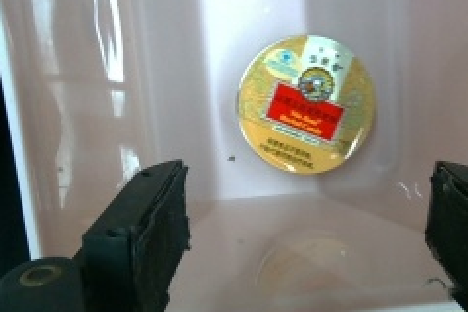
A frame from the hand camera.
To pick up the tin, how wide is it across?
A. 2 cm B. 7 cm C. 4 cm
B
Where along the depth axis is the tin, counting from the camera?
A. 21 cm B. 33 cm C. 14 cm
A
